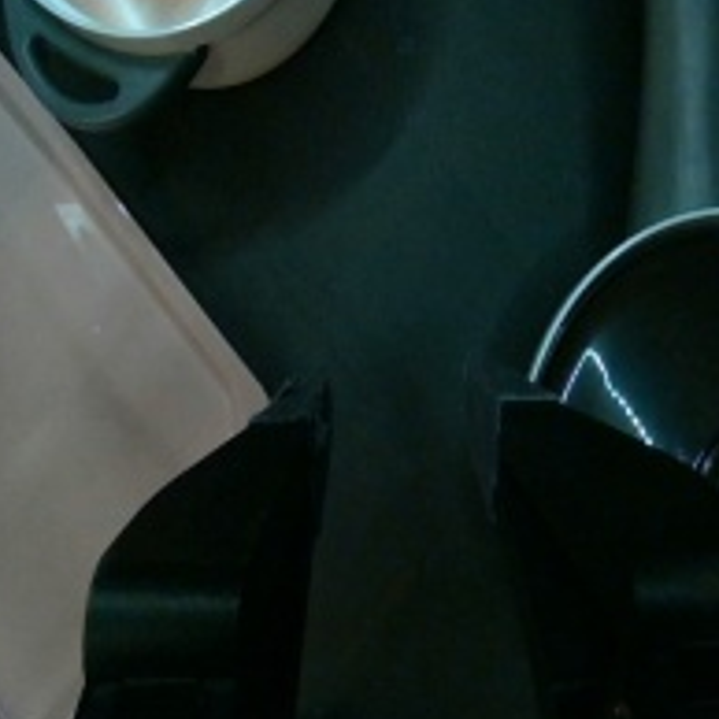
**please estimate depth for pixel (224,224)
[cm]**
19.7 centimeters.

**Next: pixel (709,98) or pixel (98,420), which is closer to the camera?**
Pixel (709,98).

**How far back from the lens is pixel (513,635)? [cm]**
18.1 centimeters.

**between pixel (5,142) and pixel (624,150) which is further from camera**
Pixel (5,142).

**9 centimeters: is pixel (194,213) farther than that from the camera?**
Yes.

